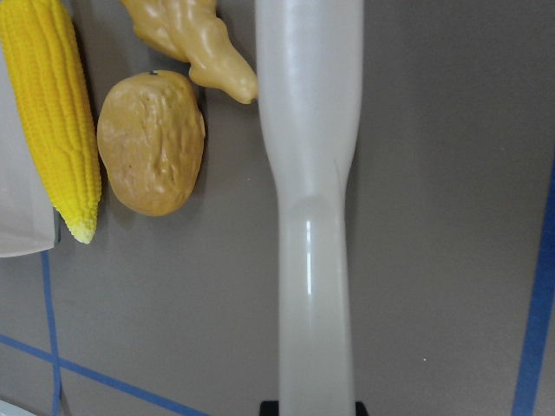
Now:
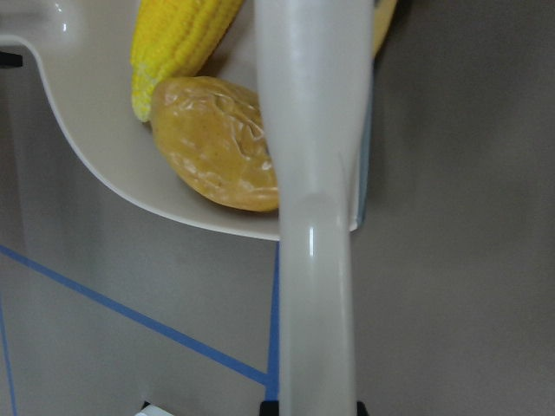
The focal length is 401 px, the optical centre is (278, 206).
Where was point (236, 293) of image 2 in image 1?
[24, 297]
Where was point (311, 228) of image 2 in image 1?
moved
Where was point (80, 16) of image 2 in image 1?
out of view
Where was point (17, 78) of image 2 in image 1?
out of view
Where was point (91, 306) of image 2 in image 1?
out of view
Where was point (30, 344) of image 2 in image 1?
out of view
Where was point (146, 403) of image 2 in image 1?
out of view
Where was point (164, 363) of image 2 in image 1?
out of view
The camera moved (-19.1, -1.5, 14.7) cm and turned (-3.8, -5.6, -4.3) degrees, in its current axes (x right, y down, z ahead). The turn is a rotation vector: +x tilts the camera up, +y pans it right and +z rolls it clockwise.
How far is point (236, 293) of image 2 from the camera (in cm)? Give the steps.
In image 1: (24, 297)
Lens distortion: small
Without the rotation = (24, 297) rotated by (3.8, 5.6, 4.3) degrees = (74, 249)
Shift in x = 74 - 236 = -162 px
Pixels from centre = 74 - 278 = -204 px
Depth = (focal length * move right - pixels from centre * move ahead) / shift = (401 * (-19.1) - (-204) * 14.7) / (-162) = (-7659.1 - (-2998.8)) / (-162) = -4660.3 / (-162) = 28.8 cm
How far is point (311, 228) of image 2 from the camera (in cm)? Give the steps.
In image 1: it moved, so can't triangulate
Depth: about 12.5 cm
